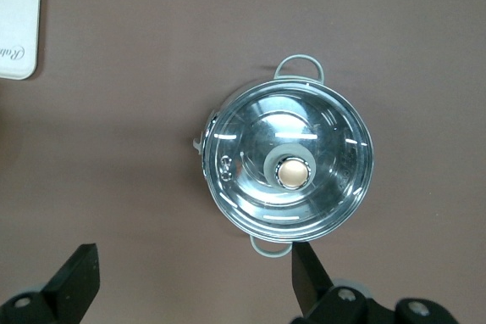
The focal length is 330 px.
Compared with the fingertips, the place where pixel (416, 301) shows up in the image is lower.
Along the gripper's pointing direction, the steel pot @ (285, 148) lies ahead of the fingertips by 28 centimetres.
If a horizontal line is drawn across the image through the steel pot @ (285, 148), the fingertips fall below it.
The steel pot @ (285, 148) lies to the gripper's right.
